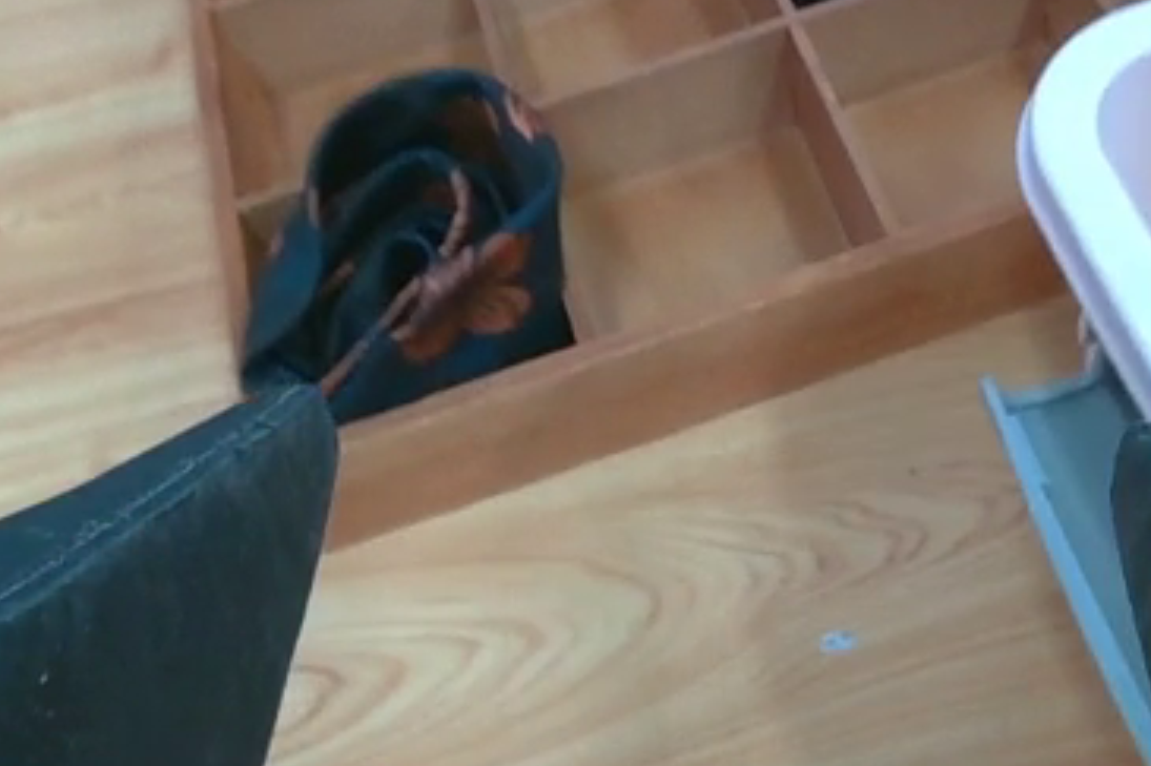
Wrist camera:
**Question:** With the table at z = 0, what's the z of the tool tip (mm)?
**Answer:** Around 203 millimetres

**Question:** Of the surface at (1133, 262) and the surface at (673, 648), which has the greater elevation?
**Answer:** The surface at (1133, 262)

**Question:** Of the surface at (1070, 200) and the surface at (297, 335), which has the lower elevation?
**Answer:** The surface at (297, 335)

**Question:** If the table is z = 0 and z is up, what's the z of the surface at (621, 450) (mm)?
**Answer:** Around 0 millimetres

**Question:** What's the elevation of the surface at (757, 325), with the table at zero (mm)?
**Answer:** Around 39 millimetres

